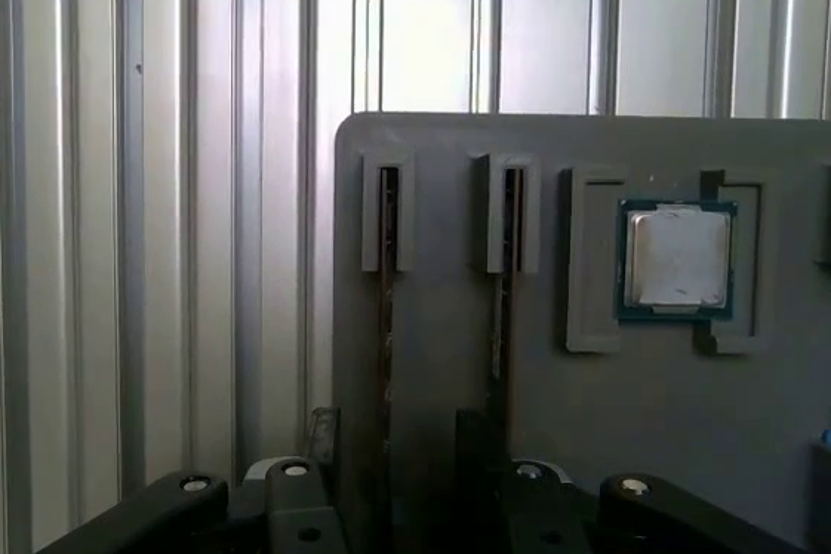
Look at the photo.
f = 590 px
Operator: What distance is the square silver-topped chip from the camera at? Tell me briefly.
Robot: The depth is 176 mm.
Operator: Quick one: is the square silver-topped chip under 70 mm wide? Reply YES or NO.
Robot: YES
